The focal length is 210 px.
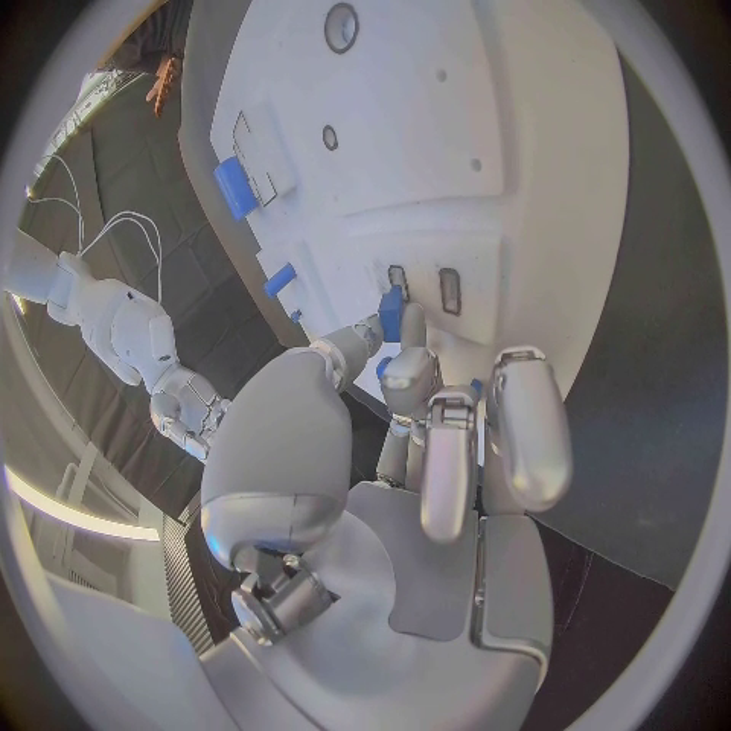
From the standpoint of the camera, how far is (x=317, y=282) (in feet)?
0.69

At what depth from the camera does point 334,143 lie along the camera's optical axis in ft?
0.30

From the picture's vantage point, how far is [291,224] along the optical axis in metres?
0.18

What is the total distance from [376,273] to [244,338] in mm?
1139

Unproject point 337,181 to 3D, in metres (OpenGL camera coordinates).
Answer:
(-0.020, 0.094, -0.110)

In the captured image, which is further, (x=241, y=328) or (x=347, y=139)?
(x=241, y=328)

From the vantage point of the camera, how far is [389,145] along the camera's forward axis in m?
0.07

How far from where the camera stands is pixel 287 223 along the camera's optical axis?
18.5 centimetres

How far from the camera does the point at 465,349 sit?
0.13 m

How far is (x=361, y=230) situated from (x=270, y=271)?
0.708 feet

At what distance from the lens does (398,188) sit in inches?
3.44

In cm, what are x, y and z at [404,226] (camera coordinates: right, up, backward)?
(1.9, 6.2, -10.3)

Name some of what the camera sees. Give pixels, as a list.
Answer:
- board [457,137]

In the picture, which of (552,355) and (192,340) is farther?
(192,340)

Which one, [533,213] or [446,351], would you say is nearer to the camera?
[533,213]

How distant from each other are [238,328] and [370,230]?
1.14 m

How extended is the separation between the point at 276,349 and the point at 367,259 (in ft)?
3.85

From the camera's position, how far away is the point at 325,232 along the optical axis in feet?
0.51
